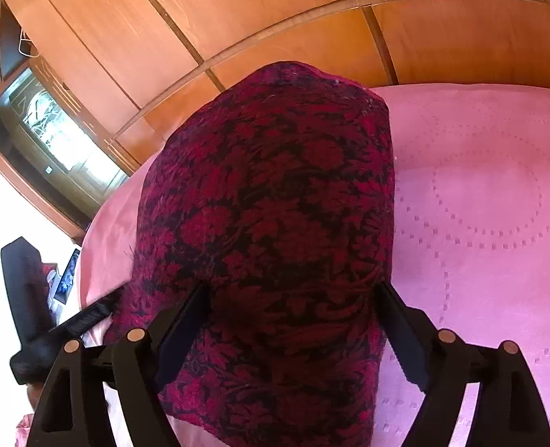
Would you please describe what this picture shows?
A dark red and black patterned piece of fabric is held up between black gripper jaws over a pink bed cover, with a wooden headboard behind it.
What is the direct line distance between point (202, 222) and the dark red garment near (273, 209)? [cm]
Roughly 3.7 cm.
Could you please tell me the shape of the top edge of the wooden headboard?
Curved, like an arch
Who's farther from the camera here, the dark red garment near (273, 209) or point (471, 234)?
The more distant is point (471, 234).
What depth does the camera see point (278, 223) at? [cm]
Roughly 10.4 cm.
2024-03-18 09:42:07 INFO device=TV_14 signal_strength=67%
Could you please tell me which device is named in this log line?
The device named in the log line is TV_14.
